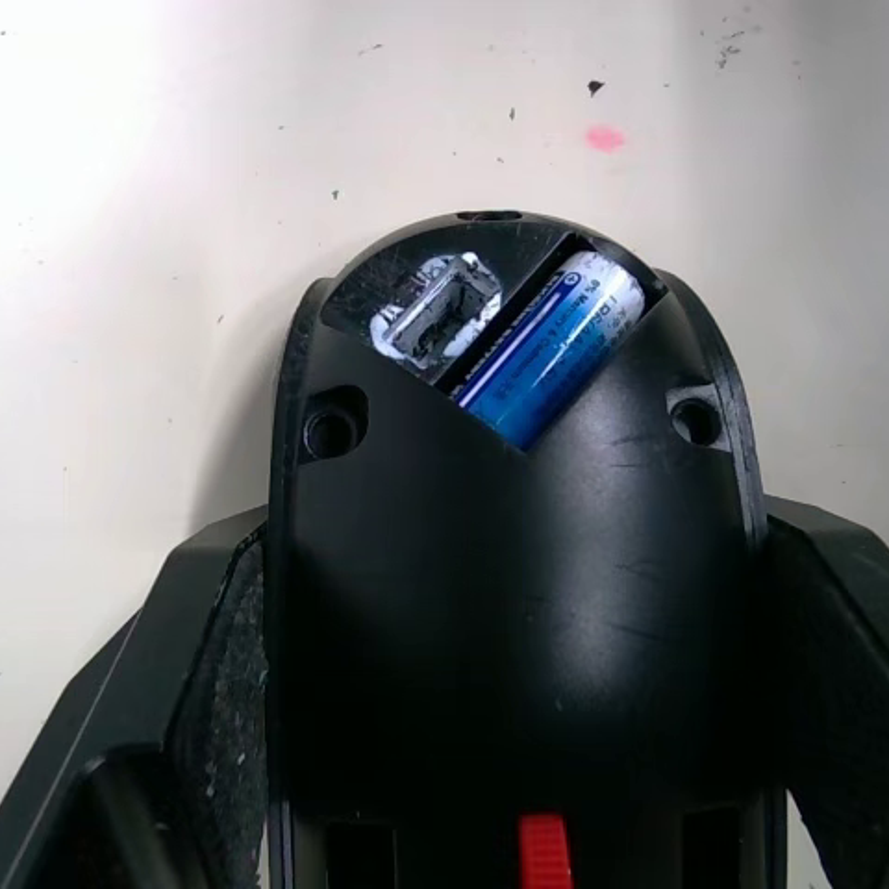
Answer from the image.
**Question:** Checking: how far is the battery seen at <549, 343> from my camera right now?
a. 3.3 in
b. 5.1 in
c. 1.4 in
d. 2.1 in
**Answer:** a.

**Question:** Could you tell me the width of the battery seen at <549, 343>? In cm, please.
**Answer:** 1.1 cm

